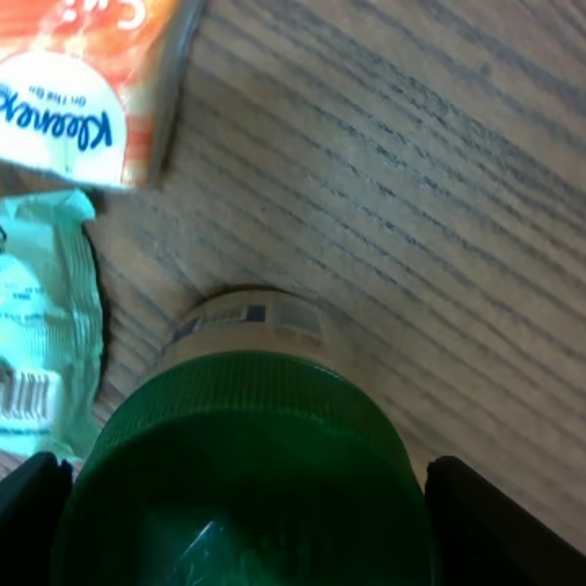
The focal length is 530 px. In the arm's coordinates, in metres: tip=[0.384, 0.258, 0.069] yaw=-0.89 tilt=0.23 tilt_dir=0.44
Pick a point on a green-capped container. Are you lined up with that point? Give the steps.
Green-capped container: at (244, 487)
Where the gripper would land: (259, 484)
Offset right in the picture ≈ -0.002 m
Offset up in the picture ≈ 0.008 m
Picture right, in the arm's axes = (cos(yaw), sin(yaw)) = (cos(-0.89), sin(-0.89)) = (0.629, -0.777)
Picture up, in the arm's axes = (-sin(yaw), cos(yaw)) = (0.777, 0.629)
Move = offset right × picture right + offset up × picture up = -0.002 × (0.629, -0.777) + 0.008 × (0.777, 0.629) = (0.005, 0.007) m
Target = tip + move = (0.384, 0.258) + (0.005, 0.007) = (0.389, 0.265) m
Length of the move = √(0.005² + 0.007²) = 0.009 m
Lined up (within 0.02 m)? 0.009 < 0.02, so yes
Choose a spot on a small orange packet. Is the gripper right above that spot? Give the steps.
Small orange packet: at (64, 75)
Where the gripper would land: (259, 484)
Offset right in the picture ≈ -0.044 m
Offset up in the picture ≈ 0.078 m
Picture right, in the arm's axes = (cos(yaw), sin(yaw)) = (cos(-0.89), sin(-0.89)) = (0.629, -0.777)
Picture up, in the arm's axes = (-sin(yaw), cos(yaw)) = (0.777, 0.629)
Move = offset right × picture right + offset up × picture up = -0.044 × (0.629, -0.777) + 0.078 × (0.777, 0.629) = (0.033, 0.083) m
Target = tip + move = (0.384, 0.258) + (0.033, 0.083) = (0.417, 0.341) m
Length of the move = √(0.033² + 0.083²) = 0.089 m
Lined up (within 0.02 m)? 0.089 ≥ 0.02, so no
